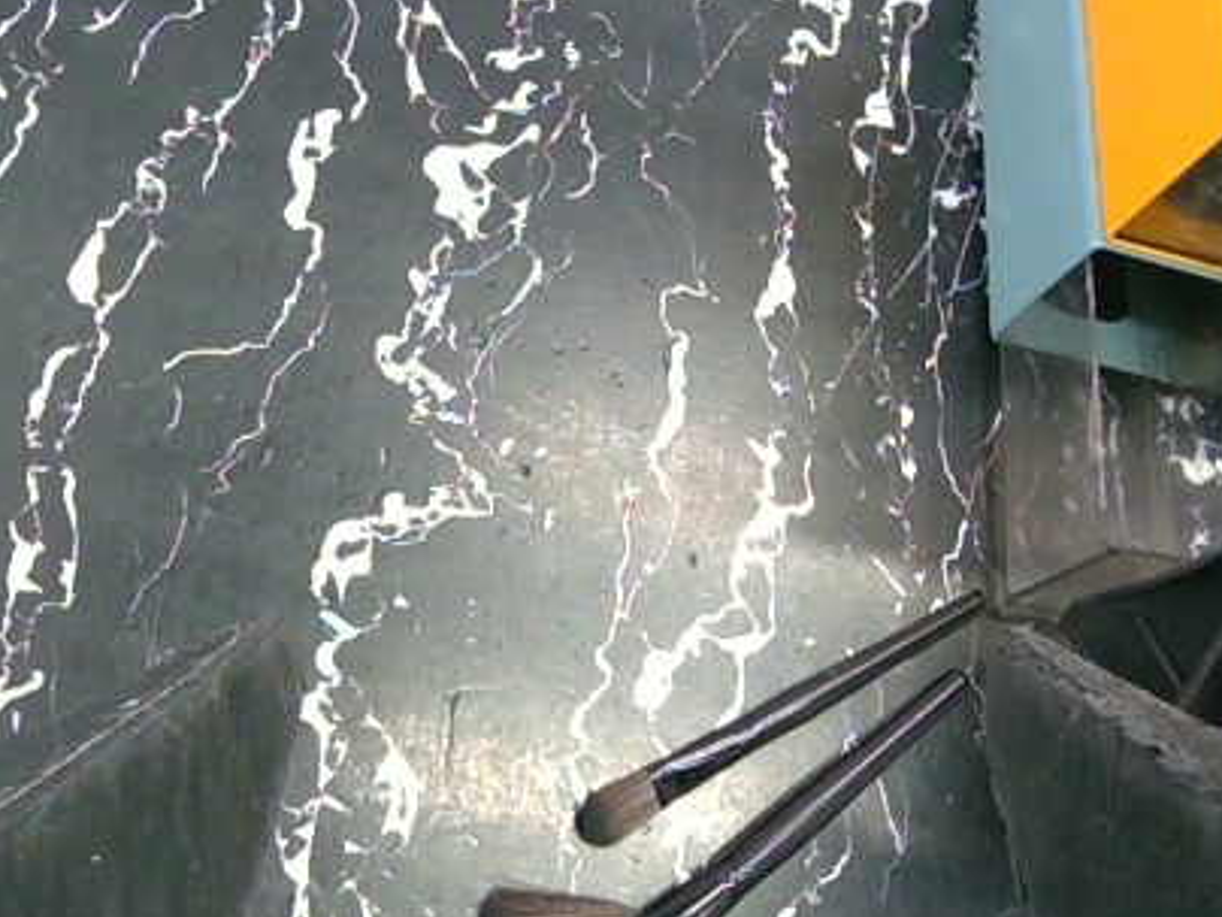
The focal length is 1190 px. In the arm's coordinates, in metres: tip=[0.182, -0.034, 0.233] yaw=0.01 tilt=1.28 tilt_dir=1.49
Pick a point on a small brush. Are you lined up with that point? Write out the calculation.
Small brush: at (627, 800)
Going straight down, the gripper lands at: (425, 848)
Gap right in the image ≈ 0.059 m
Gap up in the image ≈ 0.015 m
Image right, in the arm's axes = (cos(yaw), sin(yaw)) = (cos(0.01), sin(0.01)) = (1.000, 0.010)
Image up, in the arm's axes = (-sin(yaw), cos(yaw)) = (-0.010, 1.000)
Move = gap right × image right + gap up × image up = 0.059 × (1.000, 0.010) + 0.015 × (-0.010, 1.000) = (0.059, 0.016) m
New position = tip + move = (0.182, -0.034) + (0.059, 0.016) = (0.241, -0.018) m
Length of the move = √(0.059² + 0.016²) = 0.061 m
Lined up (within 0.02 m)? 0.061 ≥ 0.02, so no
